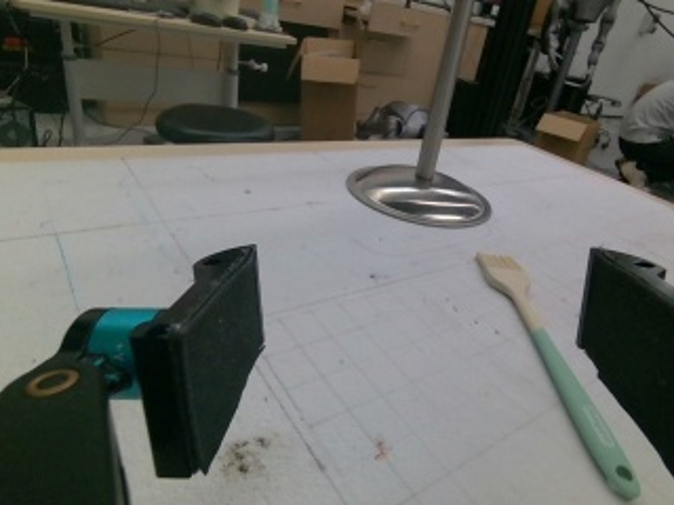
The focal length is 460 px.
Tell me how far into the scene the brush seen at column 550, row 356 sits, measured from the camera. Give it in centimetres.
Roughly 25.6 centimetres

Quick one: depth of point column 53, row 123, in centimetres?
Roughly 202.0 centimetres

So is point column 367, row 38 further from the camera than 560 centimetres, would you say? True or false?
False

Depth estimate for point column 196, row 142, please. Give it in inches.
Roughly 47.3 inches

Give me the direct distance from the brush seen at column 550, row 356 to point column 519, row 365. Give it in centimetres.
Roughly 2.1 centimetres

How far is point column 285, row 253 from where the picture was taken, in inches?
Roughly 12.8 inches

